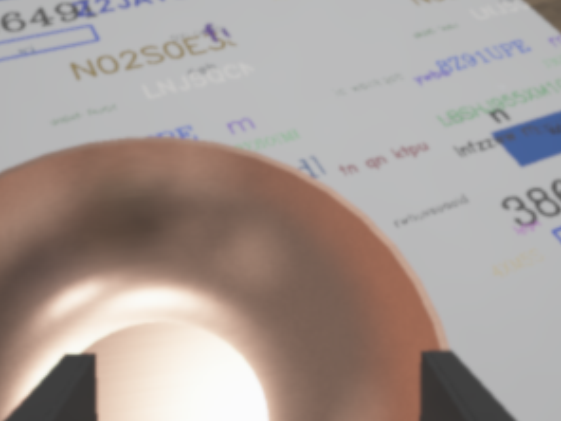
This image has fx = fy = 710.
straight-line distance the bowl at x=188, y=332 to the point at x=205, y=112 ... 13 cm
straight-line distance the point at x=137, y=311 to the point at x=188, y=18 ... 20 cm
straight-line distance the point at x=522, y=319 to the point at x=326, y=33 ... 20 cm
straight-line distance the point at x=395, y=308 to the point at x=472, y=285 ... 7 cm
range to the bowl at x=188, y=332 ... 28 cm
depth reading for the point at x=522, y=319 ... 30 cm
